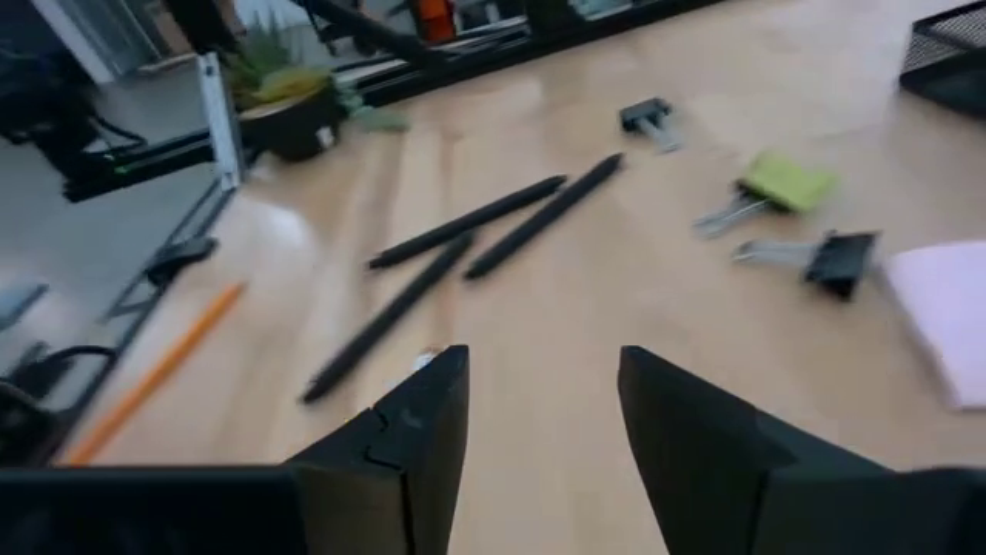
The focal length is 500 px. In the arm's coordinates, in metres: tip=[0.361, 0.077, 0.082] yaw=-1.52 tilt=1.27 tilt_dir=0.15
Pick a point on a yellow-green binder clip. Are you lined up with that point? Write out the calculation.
Yellow-green binder clip: at (781, 187)
Going straight down, the gripper lands at: (611, 545)
Offset right in the image: about 0.118 m
Offset up in the image: about 0.154 m
Image right, in the arm's axes = (cos(yaw), sin(yaw)) = (cos(-1.52), sin(-1.52)) = (0.051, -0.999)
Image up, in the arm's axes = (-sin(yaw), cos(yaw)) = (0.999, 0.051)
Move = offset right * image right + offset up * image up = 0.118 * (0.051, -0.999) + 0.154 * (0.999, 0.051) = (0.160, -0.110) m
New position = tip + move = (0.361, 0.077) + (0.160, -0.110) = (0.521, -0.033) m
Length of the move = sqrt(0.160^2 + (-0.110)^2) = 0.194 m
Lined up (within 0.02 m)? 0.194 >= 0.02, so no
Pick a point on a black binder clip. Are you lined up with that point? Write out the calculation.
Black binder clip: at (834, 261)
Going straight down, the gripper lands at: (611, 545)
Offset right in the image: about 0.115 m
Offset up in the image: about 0.097 m
Image right, in the arm's axes = (cos(yaw), sin(yaw)) = (cos(-1.52), sin(-1.52)) = (0.051, -0.999)
Image up, in the arm's axes = (-sin(yaw), cos(yaw)) = (0.999, 0.051)
Move = offset right * image right + offset up * image up = 0.115 * (0.051, -0.999) + 0.097 * (0.999, 0.051) = (0.103, -0.110) m
New position = tip + move = (0.361, 0.077) + (0.103, -0.110) = (0.464, -0.033) m
Length of the move = sqrt(0.103^2 + (-0.110)^2) = 0.151 m
Lined up (within 0.02 m)? 0.151 >= 0.02, so no
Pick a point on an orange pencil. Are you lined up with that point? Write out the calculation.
Orange pencil: at (90, 446)
Going straight down, the gripper lands at: (611, 545)
Offset right in the image: about -0.269 m
Offset up in the image: about 0.080 m
Image right, in the arm's axes = (cos(yaw), sin(yaw)) = (cos(-1.52), sin(-1.52)) = (0.051, -0.999)
Image up, in the arm's axes = (-sin(yaw), cos(yaw)) = (0.999, 0.051)
Move = offset right * image right + offset up * image up = -0.269 * (0.051, -0.999) + 0.080 * (0.999, 0.051) = (0.066, 0.273) m
New position = tip + move = (0.361, 0.077) + (0.066, 0.273) = (0.427, 0.350) m
Length of the move = sqrt(0.066^2 + 0.273^2) = 0.281 m
Lined up (within 0.02 m)? 0.281 >= 0.02, so no
